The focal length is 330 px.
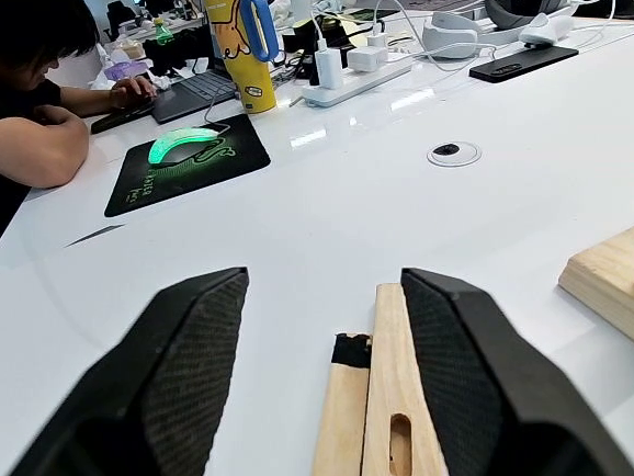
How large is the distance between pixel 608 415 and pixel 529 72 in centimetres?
56.1

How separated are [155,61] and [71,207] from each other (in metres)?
0.841

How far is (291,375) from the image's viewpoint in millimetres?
220

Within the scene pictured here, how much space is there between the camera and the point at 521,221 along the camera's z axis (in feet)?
0.936

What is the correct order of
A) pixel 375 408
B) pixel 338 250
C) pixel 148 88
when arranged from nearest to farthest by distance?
pixel 375 408 < pixel 338 250 < pixel 148 88

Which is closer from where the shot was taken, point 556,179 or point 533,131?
point 556,179

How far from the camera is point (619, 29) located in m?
0.613

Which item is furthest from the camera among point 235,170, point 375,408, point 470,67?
point 470,67

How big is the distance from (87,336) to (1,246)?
1.036 feet

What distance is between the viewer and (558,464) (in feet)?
0.150

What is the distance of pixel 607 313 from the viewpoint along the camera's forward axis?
0.641 ft

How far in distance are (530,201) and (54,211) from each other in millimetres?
645

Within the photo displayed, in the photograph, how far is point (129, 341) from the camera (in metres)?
0.061

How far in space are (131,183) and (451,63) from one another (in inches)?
24.92

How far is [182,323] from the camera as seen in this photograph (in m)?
0.066

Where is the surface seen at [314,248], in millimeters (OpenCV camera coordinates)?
(-3, 10, 318)

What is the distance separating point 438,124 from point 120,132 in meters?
0.717

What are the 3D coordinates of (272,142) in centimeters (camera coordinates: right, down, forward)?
(-7.3, -15.8, 55.8)

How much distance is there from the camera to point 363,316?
24.5cm

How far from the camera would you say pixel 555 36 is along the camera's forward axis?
602 millimetres

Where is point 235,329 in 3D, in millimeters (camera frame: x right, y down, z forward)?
(-22, 25, 89)

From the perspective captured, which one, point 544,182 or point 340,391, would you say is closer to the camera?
point 340,391
